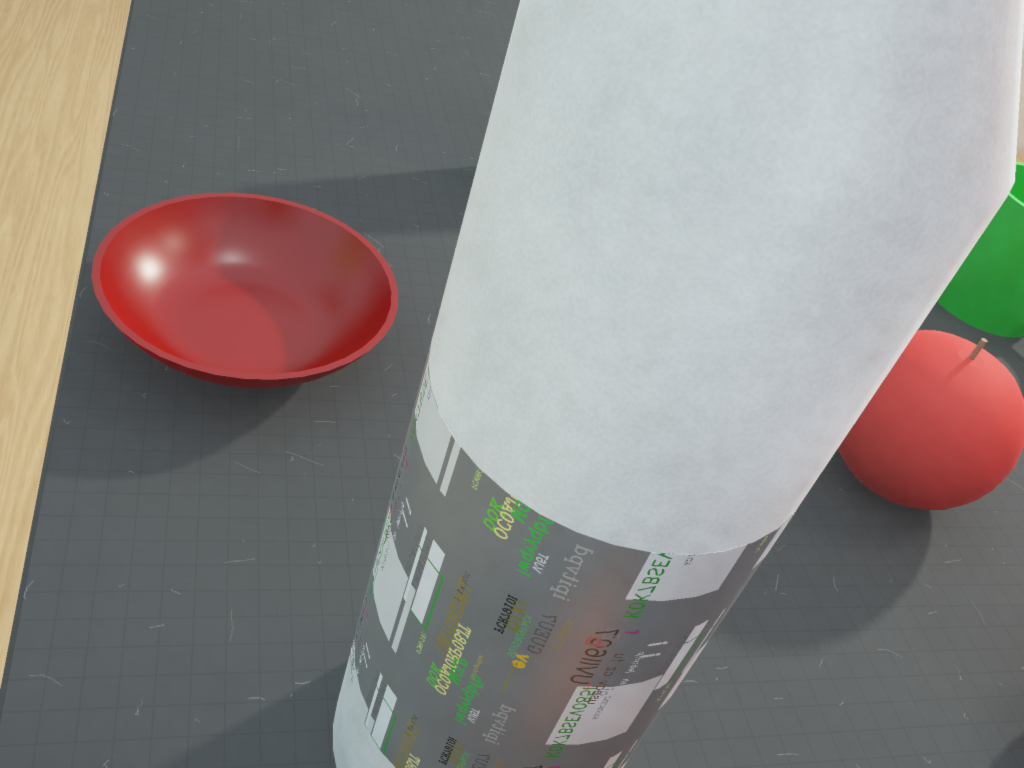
### Let me know the depth of the point at [15, 369].
Roughly 1.538 m.

### How much farther off is the point at [856, 455] than the point at [748, 559]?
Roughly 0.232 m.

### dist the point at [856, 455] to the bowl located at [244, 289]?
Roughly 0.279 m.

### Who's farther from the camera here, the point at [830, 126] or the point at [244, 250]?
The point at [244, 250].

### Quick one: depth of the bowl located at [244, 289]?
Roughly 0.449 m.

